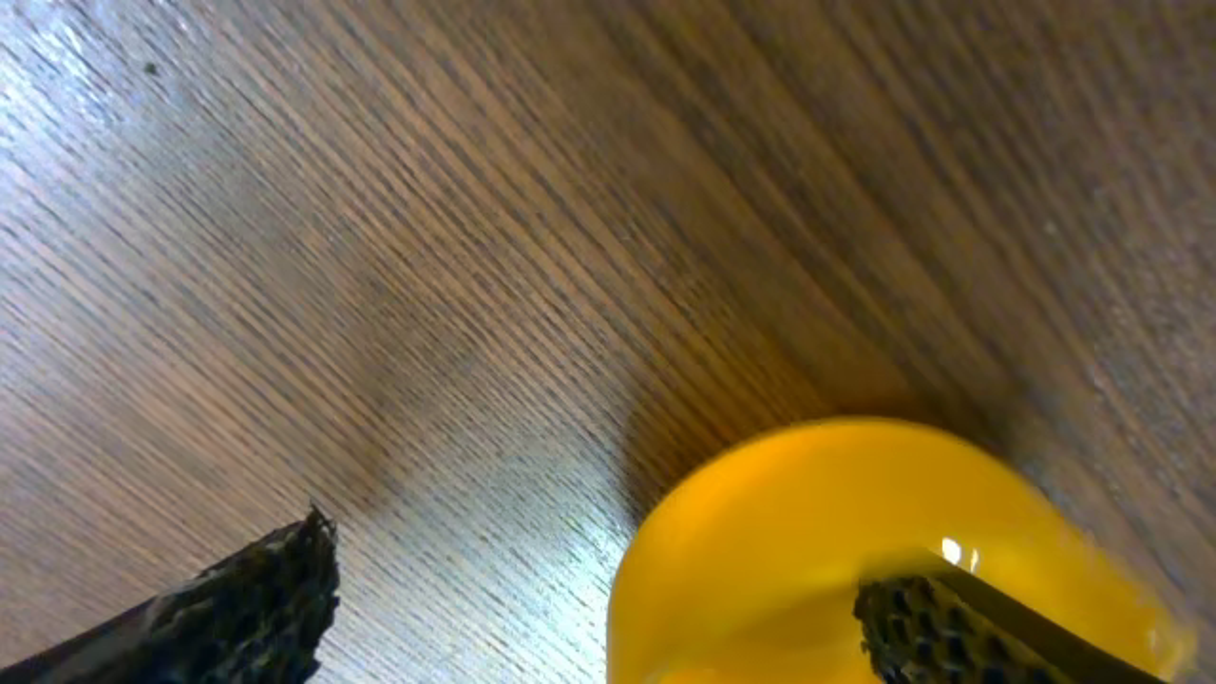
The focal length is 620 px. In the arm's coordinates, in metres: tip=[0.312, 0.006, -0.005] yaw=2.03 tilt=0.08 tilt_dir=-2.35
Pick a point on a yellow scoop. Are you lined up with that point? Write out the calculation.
Yellow scoop: at (817, 512)
Going straight down, the gripper lands at: (605, 522)
Offset right in the picture ≈ 0.031 m
Offset up in the picture ≈ 0.013 m
Picture right, in the arm's axes = (cos(yaw), sin(yaw)) = (cos(2.03), sin(2.03)) = (-0.443, 0.896)
Picture up, in the arm's axes = (-sin(yaw), cos(yaw)) = (-0.896, -0.443)
Move = offset right · picture right + offset up · picture up = 0.031 · (-0.443, 0.896) + 0.013 · (-0.896, -0.443) = (-0.025, 0.022) m
Goal = tip + move = (0.312, 0.006) + (-0.025, 0.022) = (0.287, 0.028) m
Length of the move = √((-0.025)² + 0.022²) = 0.033 m
Lined up (within 0.02 m)? 0.033 ≥ 0.02, so no
